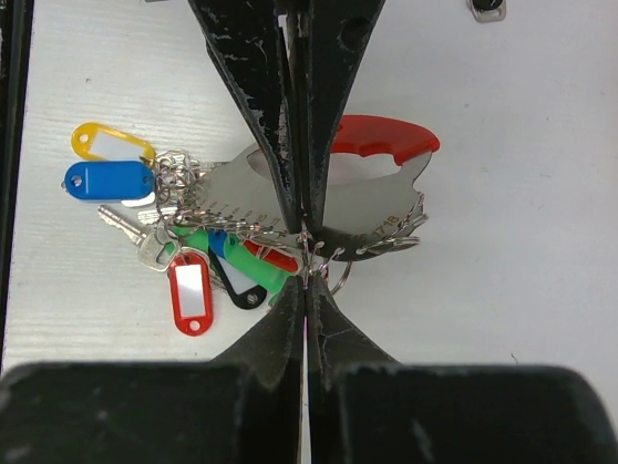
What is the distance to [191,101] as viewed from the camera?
258 millimetres

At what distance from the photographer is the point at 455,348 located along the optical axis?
0.886 ft

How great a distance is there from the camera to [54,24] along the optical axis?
0.252 metres

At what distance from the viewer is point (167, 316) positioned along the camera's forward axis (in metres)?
0.251

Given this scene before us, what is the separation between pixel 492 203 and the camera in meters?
0.278

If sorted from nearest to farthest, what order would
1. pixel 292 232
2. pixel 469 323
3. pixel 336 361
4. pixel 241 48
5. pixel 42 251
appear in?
pixel 336 361
pixel 241 48
pixel 292 232
pixel 42 251
pixel 469 323

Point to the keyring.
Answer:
(384, 195)

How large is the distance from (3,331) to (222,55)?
227 mm

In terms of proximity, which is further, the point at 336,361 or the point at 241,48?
the point at 241,48

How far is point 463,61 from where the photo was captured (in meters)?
0.281

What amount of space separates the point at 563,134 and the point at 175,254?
262 mm

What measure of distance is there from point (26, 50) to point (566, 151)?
13.45 inches

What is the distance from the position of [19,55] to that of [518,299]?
337 millimetres

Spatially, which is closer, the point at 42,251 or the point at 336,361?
the point at 336,361

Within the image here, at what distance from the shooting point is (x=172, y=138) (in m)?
0.256

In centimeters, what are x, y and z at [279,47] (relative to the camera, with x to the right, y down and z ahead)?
(-0.7, -4.4, 10.2)

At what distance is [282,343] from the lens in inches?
3.41

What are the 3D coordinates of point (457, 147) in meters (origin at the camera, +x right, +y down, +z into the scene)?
(0.096, -0.054, 0.277)
